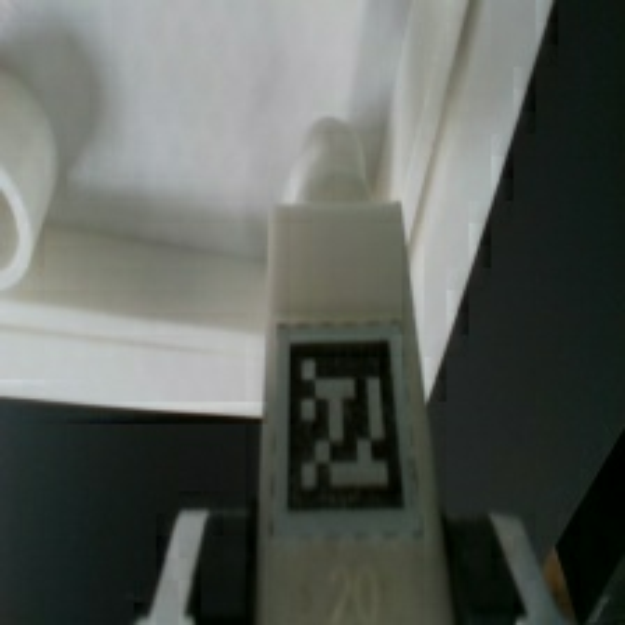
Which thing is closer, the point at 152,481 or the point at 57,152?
the point at 57,152

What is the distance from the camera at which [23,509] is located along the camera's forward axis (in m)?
0.240

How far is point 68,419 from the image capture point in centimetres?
21.6

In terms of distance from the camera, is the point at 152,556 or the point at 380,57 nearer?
the point at 380,57

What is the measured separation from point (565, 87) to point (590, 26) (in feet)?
0.046

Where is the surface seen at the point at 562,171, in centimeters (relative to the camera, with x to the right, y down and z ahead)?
(10.2, -3.2, 18.3)

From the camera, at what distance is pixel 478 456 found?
259 mm

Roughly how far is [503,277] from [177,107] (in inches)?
5.80

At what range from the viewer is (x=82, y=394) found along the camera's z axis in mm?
173

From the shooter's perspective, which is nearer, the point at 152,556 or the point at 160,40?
the point at 160,40

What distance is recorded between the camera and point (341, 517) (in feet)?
0.246

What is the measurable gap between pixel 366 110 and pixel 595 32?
8.4 centimetres

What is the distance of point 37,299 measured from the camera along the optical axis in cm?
15.6

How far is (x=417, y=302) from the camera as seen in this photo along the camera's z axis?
6.73 inches

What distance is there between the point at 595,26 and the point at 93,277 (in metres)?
0.190

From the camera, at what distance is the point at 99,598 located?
28.4 centimetres

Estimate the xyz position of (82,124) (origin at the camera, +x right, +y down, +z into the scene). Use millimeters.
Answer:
(-82, -36, 155)
